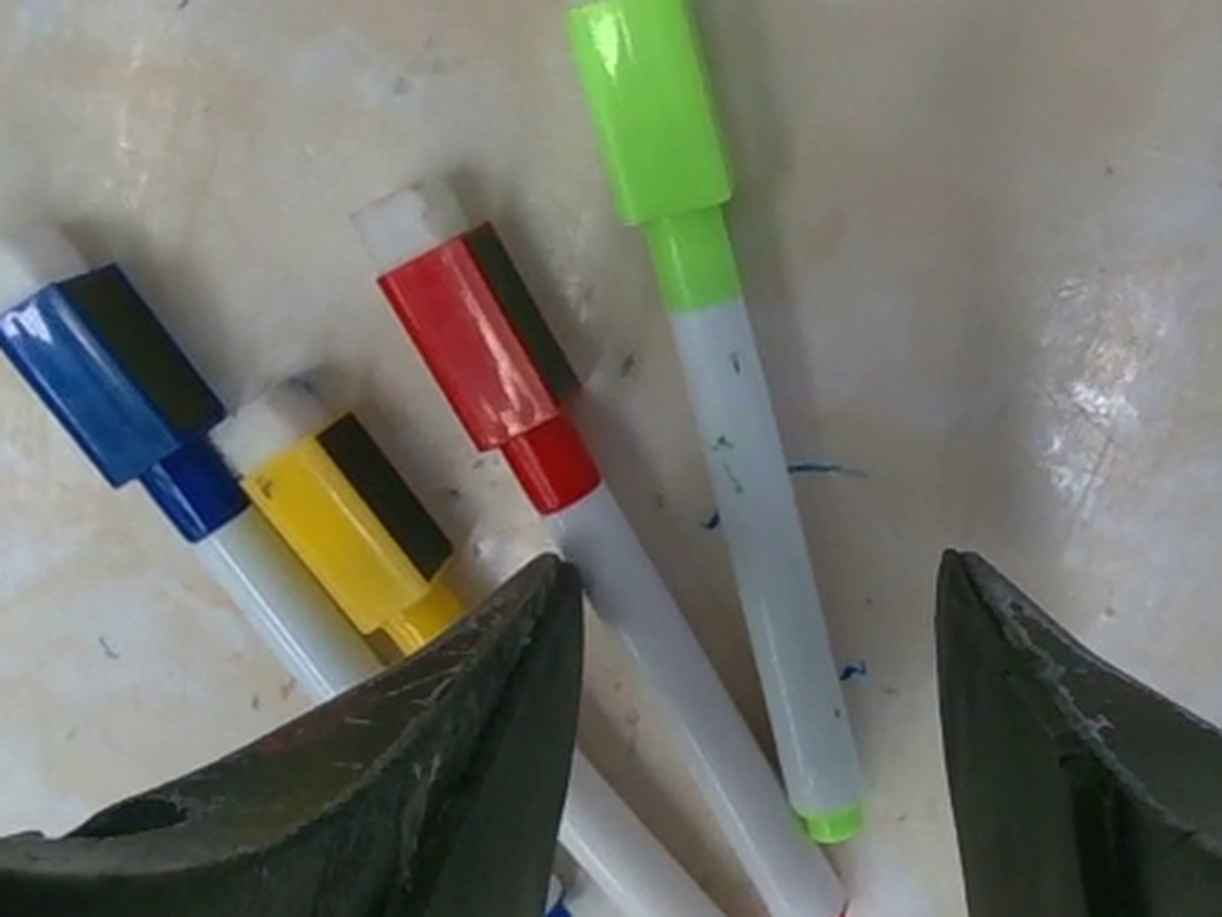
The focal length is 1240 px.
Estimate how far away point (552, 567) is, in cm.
13.6
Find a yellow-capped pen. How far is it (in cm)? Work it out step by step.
Pixel: (324, 484)
Edge pixels: (298, 554), (396, 475)
Apparent span = sqrt((396 - 298)**2 + (554 - 475)**2) = 126 px
Real span ~ 1.4 cm
Depth = focal length * real span / apparent span = 1240 * 1.4 / 126 = 13.8 cm
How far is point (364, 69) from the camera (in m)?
0.14
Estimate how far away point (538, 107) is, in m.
0.14
